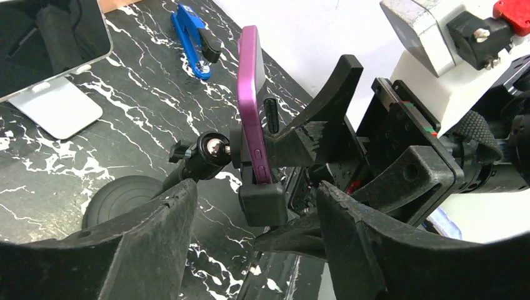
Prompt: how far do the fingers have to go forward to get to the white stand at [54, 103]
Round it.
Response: Something like 16 centimetres.

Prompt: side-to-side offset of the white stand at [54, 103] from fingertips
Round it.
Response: For the white stand at [54, 103]: 24 centimetres left.

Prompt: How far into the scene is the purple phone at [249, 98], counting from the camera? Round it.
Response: 12 centimetres or so.

